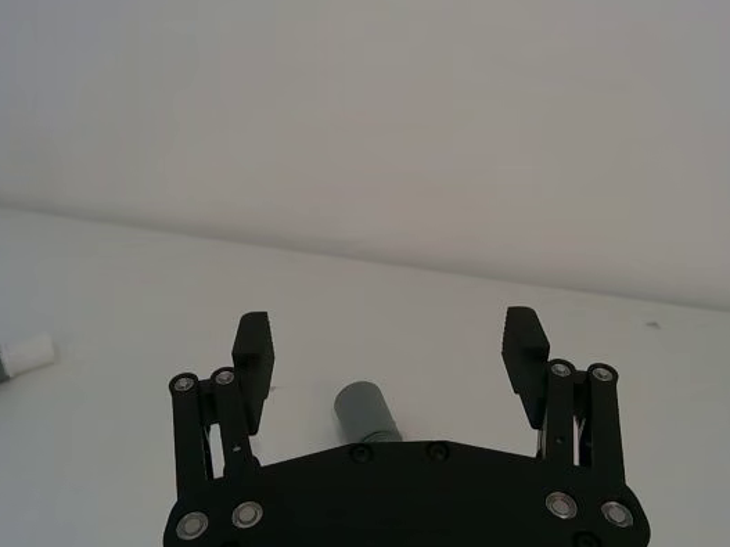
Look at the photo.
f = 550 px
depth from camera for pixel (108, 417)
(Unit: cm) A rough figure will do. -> 30 cm
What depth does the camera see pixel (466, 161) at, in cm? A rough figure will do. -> 40 cm
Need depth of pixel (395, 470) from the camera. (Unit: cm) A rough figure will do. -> 11 cm
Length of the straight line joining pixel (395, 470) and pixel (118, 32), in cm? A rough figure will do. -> 41 cm
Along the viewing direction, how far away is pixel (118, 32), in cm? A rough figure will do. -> 40 cm
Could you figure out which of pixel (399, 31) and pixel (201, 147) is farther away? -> pixel (201, 147)
